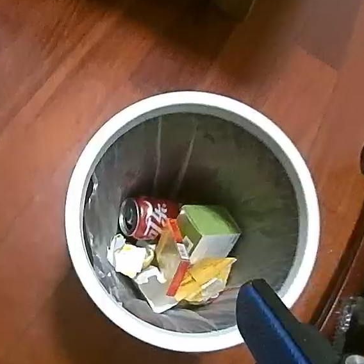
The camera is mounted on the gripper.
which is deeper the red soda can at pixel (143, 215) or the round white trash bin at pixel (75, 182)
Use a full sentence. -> Of the two, the red soda can at pixel (143, 215) and the round white trash bin at pixel (75, 182), the farther is the red soda can.
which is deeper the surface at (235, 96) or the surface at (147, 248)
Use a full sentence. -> Of the two, the surface at (235, 96) and the surface at (147, 248), the farther is the surface at (235, 96).
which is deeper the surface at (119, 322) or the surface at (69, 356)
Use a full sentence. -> Of the two, the surface at (119, 322) and the surface at (69, 356), the farther is the surface at (69, 356).
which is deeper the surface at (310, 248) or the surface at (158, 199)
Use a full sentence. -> Of the two, the surface at (310, 248) and the surface at (158, 199), the farther is the surface at (158, 199).
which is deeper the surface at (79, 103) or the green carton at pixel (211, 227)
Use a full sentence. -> Of the two, the surface at (79, 103) and the green carton at pixel (211, 227), the farther is the surface at (79, 103).
